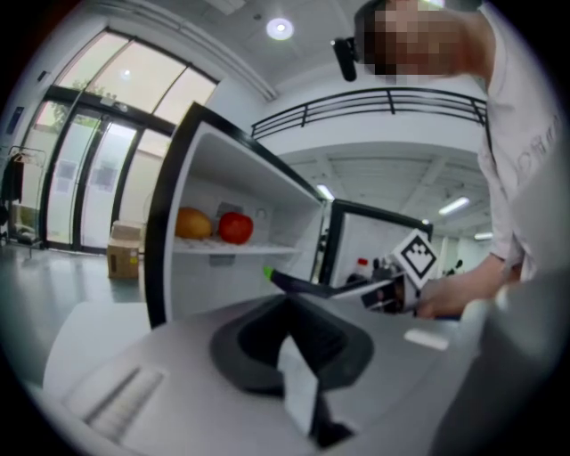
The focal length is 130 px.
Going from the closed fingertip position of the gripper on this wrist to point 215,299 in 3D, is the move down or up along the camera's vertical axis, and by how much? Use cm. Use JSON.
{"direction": "down", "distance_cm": 17.7}

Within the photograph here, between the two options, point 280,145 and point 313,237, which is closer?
point 313,237

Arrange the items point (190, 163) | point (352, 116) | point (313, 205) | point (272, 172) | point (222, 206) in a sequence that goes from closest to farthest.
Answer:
point (190, 163)
point (272, 172)
point (222, 206)
point (313, 205)
point (352, 116)

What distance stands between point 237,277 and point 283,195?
315mm

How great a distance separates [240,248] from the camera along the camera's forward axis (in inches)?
9.89

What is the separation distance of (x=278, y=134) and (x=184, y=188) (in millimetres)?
2771

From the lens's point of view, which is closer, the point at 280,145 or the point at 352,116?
the point at 352,116

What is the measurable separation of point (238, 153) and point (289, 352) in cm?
50.3

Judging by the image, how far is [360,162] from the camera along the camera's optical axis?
7.211 feet

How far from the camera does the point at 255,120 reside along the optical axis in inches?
118.57

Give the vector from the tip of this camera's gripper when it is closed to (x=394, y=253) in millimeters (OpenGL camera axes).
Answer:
(141, 18, -44)

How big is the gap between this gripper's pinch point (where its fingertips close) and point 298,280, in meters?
0.121

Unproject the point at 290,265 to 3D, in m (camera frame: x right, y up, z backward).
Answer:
(0.017, -0.130, -0.444)

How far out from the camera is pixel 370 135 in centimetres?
135.8

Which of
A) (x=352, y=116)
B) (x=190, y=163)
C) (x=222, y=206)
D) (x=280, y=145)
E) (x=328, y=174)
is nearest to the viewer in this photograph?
(x=190, y=163)

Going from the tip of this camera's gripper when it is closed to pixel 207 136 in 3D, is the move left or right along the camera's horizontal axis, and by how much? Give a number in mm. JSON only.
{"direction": "left", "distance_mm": 106}

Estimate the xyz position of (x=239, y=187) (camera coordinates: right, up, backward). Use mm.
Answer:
(-124, 107, -339)

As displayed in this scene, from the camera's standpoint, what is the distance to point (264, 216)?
1.635ft

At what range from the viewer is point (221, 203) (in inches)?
14.05

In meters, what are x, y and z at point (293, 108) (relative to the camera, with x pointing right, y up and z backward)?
(0.161, 2.511, -2.270)

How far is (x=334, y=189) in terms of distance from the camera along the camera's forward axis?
3.315 m

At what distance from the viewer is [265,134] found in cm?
265.2

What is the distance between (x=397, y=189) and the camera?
2.611 metres

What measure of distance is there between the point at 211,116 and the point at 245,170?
0.116 meters

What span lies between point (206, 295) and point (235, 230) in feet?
0.824

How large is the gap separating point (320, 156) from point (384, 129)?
1.063 metres
